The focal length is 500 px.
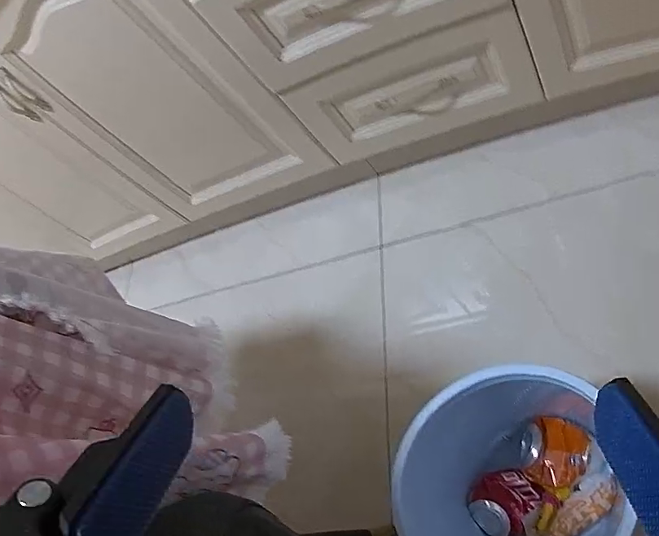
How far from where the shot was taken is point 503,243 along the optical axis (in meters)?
0.824

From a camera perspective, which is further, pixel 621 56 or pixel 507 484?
pixel 621 56

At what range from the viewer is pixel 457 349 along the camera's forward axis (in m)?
0.797

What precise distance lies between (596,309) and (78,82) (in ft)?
3.084

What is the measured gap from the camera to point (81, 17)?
2.106 ft

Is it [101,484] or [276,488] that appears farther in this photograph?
[276,488]

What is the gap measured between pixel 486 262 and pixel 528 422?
0.304 meters

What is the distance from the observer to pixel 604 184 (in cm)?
76.2

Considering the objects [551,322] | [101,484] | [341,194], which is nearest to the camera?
[101,484]

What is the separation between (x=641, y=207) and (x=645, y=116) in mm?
196

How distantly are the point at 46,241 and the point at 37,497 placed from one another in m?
1.405

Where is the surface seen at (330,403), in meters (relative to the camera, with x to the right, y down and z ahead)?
(-0.002, 0.242, 0.880)

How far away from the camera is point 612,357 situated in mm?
653

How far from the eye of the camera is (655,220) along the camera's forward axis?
0.689 meters

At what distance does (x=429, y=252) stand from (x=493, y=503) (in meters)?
0.462

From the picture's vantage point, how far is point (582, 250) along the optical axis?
0.744 meters

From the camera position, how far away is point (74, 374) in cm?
38.0

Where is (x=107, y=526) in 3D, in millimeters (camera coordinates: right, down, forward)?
(-42, 47, 77)

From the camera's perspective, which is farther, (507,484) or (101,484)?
(507,484)

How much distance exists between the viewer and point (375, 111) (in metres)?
0.836

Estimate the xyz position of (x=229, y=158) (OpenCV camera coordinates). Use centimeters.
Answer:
(-19.8, -21.1, 95.6)

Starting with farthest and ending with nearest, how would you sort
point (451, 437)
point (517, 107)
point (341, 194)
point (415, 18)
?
1. point (341, 194)
2. point (517, 107)
3. point (415, 18)
4. point (451, 437)

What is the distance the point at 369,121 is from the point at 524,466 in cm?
61.6
